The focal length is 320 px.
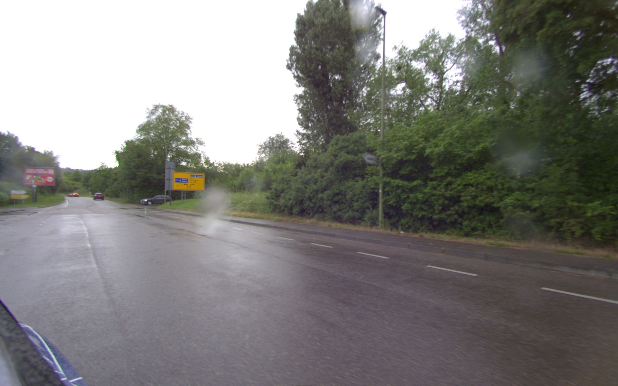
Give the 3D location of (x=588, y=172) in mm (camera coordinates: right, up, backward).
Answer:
(8073, 525, -9110)

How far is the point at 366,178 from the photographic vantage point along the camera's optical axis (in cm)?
1466

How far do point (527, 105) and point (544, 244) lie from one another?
508 centimetres

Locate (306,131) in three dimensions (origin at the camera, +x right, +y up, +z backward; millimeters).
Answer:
(260, 6407, -34781)

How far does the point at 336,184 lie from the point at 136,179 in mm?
45260

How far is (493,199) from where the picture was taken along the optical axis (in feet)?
30.2

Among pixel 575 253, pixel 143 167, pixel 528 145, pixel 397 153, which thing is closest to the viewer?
pixel 575 253

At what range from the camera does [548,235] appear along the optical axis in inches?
324

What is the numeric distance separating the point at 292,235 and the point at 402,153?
4855mm

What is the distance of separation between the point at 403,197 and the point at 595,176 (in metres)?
5.30

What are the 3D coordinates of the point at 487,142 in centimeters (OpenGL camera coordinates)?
(552, 144, -967)

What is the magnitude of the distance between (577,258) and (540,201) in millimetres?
2240

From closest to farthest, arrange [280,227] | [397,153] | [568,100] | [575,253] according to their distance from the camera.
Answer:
[575,253] < [568,100] < [397,153] < [280,227]

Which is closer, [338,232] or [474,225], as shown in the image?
[474,225]

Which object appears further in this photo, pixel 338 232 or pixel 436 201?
pixel 338 232

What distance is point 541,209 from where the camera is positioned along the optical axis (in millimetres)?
8277

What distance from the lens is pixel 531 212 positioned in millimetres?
8347

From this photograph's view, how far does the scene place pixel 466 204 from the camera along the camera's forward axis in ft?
31.7

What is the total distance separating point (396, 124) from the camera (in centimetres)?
1479

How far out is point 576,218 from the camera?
7.64 meters

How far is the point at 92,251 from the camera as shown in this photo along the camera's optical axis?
8.51 metres

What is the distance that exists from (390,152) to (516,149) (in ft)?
14.4

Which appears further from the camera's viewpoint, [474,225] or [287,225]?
[287,225]
